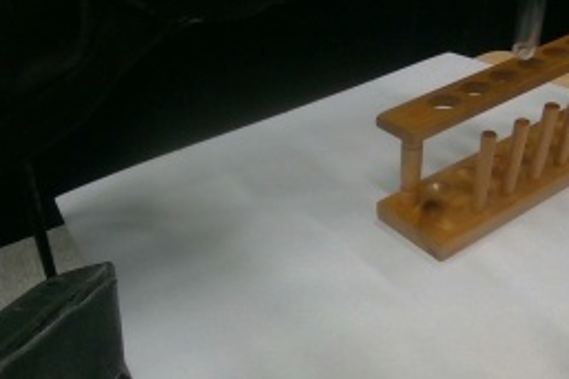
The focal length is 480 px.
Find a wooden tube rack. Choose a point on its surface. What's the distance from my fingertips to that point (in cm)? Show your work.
Where the fingertips would meet: at (342, 282), depth ≈ 11.2 cm
Wooden tube rack: at (448, 207), depth ≈ 34.6 cm
Forward = object depth − fingertip depth = 34.6 − 11.2 = 23.4 cm
Right of the fingertips ≈ 9.4 cm
Down from the fingertips ≈ -4.0 cm
Distance = √(forward² + right² + down²) = √(23.4² + 9.4² + (-4.0)²) = 25.5 cm
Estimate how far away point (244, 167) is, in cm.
45.5
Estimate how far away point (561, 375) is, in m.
0.250
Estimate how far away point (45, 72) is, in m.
0.253
